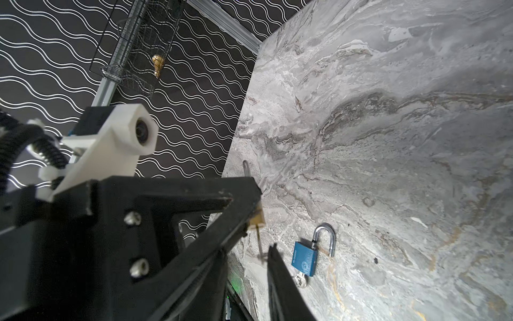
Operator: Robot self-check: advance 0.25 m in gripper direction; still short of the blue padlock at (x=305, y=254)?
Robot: No
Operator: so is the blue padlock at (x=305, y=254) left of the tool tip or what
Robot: No
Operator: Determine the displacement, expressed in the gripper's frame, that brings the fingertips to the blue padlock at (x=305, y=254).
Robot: 0.089 m to the right; 0.158 m down; 0.116 m forward
